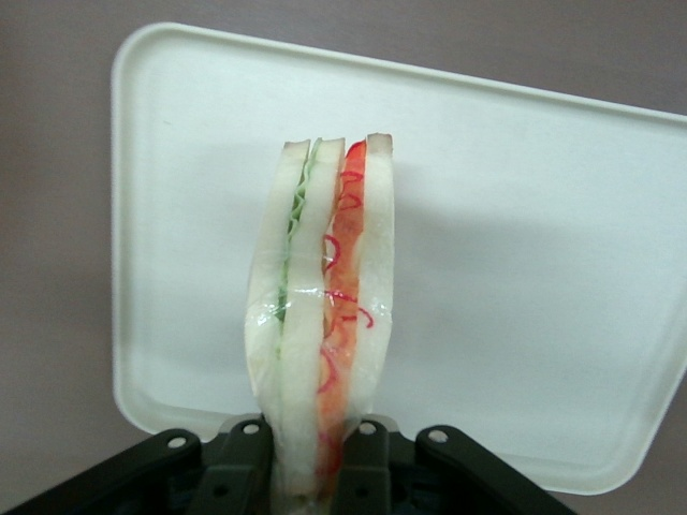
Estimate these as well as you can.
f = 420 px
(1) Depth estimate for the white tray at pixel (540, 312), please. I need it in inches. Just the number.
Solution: 10.9
